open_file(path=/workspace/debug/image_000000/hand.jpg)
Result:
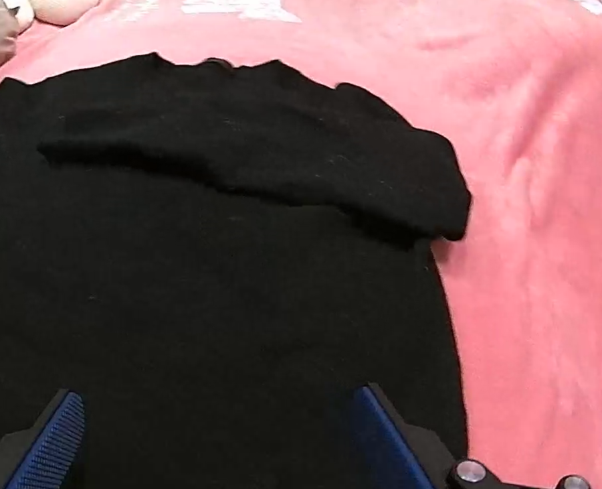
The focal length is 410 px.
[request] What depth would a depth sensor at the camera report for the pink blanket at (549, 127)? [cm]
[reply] Somewhere near 41.3 centimetres.
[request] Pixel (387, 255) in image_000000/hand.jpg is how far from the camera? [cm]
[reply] It's 24.4 centimetres away.
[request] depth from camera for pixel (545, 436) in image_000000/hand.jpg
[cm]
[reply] Depth: 21.1 centimetres.
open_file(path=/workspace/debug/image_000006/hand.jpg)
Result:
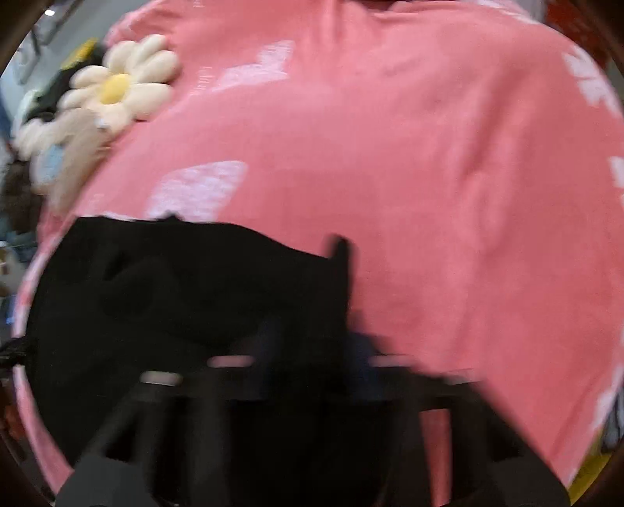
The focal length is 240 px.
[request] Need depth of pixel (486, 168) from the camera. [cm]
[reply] The depth is 17.9 centimetres.
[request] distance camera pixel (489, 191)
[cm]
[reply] Around 17.5 centimetres.
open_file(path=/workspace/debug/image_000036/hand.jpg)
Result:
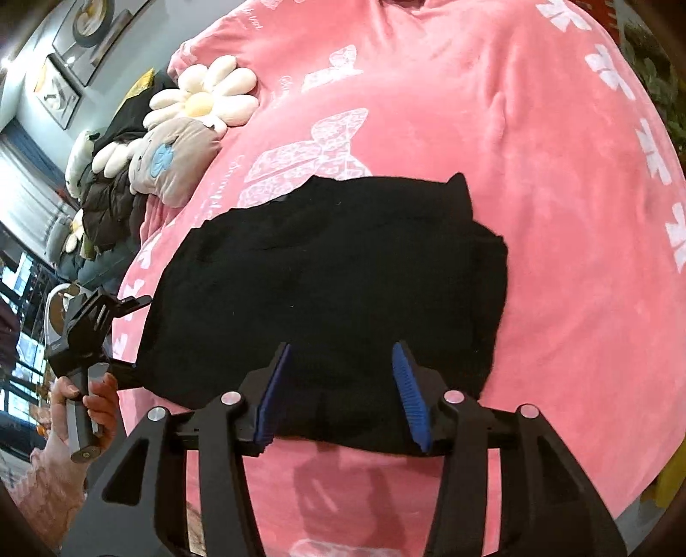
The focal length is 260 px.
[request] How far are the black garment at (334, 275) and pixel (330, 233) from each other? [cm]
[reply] ~4.8 centimetres
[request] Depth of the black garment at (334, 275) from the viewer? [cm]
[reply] That's 22.6 centimetres.
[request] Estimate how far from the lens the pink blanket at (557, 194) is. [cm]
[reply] Looks like 22.0 centimetres.
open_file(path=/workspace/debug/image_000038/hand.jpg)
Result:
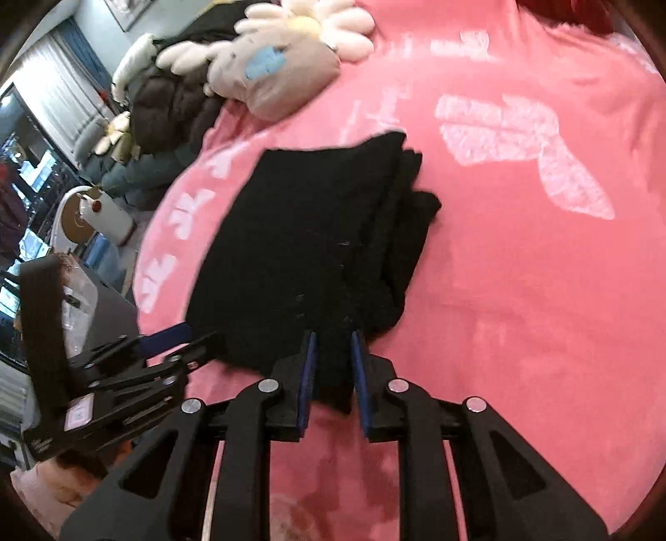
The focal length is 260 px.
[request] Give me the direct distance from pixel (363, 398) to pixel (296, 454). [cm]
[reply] Best guess: 14.7 centimetres.
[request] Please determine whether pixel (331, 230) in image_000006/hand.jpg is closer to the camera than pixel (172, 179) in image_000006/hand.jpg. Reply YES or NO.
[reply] YES
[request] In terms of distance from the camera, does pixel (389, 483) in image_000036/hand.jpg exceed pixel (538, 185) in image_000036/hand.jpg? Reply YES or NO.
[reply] NO
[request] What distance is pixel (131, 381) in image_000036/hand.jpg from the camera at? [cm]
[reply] The camera is 25.7 centimetres from pixel (131, 381) in image_000036/hand.jpg.
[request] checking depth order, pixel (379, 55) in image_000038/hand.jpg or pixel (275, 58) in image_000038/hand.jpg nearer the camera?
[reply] The closer one is pixel (275, 58) in image_000038/hand.jpg.
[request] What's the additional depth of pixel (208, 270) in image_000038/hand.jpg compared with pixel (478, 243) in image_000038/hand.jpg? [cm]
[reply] My estimate is 5.4 centimetres.
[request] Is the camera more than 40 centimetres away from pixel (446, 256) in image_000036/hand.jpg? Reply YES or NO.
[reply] NO
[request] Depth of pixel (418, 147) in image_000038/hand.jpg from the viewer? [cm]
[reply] About 25.8 centimetres from the camera.
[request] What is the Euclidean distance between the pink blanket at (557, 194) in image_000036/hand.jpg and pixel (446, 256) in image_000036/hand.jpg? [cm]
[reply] Around 19.2 centimetres.
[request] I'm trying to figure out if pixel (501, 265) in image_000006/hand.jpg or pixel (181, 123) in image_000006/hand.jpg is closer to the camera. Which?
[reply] Pixel (501, 265) in image_000006/hand.jpg is closer to the camera.
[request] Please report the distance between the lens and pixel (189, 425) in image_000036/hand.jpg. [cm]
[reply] Somewhere near 6.6 centimetres.
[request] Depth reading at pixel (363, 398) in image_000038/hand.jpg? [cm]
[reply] It's 7.5 centimetres away.
